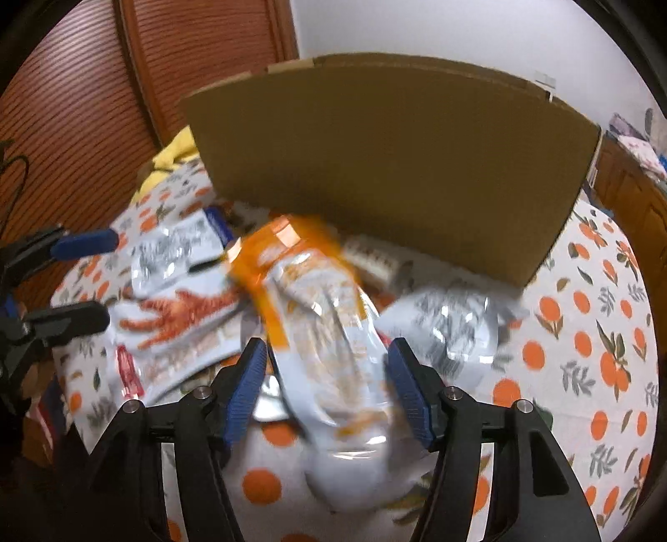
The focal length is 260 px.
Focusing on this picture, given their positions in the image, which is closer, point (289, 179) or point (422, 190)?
point (422, 190)

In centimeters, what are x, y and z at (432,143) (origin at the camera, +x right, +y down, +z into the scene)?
(5.3, -6.6, 10.8)

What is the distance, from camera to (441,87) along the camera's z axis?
0.08 m

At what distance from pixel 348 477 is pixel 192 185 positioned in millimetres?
350

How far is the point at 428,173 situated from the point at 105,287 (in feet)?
0.99

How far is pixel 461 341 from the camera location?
11.2 cm

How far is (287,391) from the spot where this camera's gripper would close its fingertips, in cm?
3.3

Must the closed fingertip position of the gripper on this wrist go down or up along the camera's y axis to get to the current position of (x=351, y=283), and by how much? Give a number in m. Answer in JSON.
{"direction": "up", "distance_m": 0.033}

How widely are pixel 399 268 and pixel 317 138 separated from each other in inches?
3.72

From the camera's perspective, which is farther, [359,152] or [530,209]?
[359,152]

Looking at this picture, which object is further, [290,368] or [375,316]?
[375,316]

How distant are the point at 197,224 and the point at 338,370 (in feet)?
0.49

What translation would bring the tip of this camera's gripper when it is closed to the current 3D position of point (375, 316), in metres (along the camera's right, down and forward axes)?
(0.024, -0.016, 0.002)

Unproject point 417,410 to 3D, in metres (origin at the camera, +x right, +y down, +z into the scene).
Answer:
(0.031, 0.046, 0.076)

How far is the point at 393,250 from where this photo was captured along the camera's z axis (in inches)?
6.89

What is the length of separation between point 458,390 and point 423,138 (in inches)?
4.47

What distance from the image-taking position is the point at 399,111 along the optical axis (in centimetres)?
10.3

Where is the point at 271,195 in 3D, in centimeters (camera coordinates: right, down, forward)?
(-4.8, -6.9, 20.9)

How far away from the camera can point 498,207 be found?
0.367 feet

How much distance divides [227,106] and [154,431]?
0.20 m

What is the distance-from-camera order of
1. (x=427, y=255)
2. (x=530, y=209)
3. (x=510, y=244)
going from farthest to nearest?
1. (x=427, y=255)
2. (x=510, y=244)
3. (x=530, y=209)

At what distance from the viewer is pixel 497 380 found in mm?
109

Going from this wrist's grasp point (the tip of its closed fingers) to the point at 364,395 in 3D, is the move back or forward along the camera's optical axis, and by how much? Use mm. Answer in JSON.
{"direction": "back", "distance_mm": 30}

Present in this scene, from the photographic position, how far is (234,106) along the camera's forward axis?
14.6 cm

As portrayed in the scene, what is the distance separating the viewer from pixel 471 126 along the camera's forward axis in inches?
3.53

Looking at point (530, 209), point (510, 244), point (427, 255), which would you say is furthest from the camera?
point (427, 255)

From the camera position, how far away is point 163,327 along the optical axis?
132 mm
